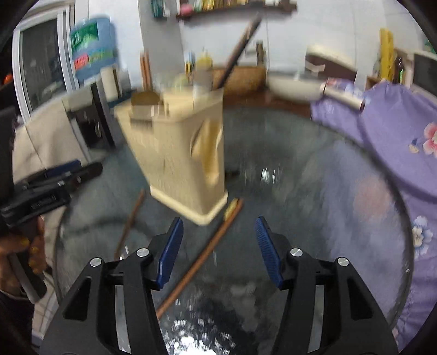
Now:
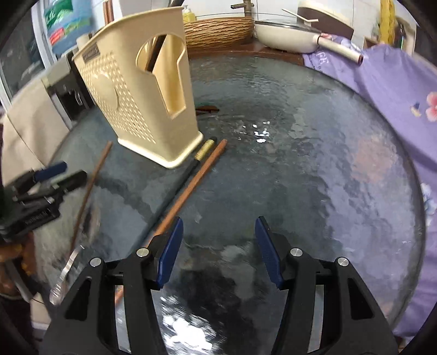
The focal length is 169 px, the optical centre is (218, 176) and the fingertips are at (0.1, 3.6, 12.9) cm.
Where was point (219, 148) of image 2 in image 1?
[239, 205]
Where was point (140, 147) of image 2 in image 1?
[173, 203]
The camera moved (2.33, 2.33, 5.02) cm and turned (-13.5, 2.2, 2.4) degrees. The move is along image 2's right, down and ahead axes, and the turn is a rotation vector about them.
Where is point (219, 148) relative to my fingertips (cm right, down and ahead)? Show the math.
In image 1: (239, 205)
Lens distortion: too large to triangulate
Depth by eye ≈ 18.9 cm
Right of the camera = (x − centre x) × depth ÷ focal length = (219 − 218) × 18.9 ÷ 169 = 0.1 cm
Down from the camera = (y − centre y) × depth ÷ focal length = (148 − 176) × 18.9 ÷ 169 = -3.1 cm
Offset = (right, down, depth) − fingertips = (0.1, -3.1, 18.9) − (0.1, 3.6, 12.9) = (0.0, -6.7, 6.0) cm
Would closing now pinch that exact spot? no
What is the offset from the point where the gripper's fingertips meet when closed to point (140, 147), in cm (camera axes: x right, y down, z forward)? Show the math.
In image 1: (173, 203)
Lens distortion: too large to triangulate
Depth by eye ≈ 19.9 cm
Right of the camera ≈ -10.0 cm
Down from the camera ≈ -3.7 cm
Offset = (right, down, depth) − fingertips = (-10.0, -3.7, 19.9) − (0.1, 3.6, 12.9) = (-10.1, -7.3, 7.0) cm
Would closing now pinch that exact spot? no
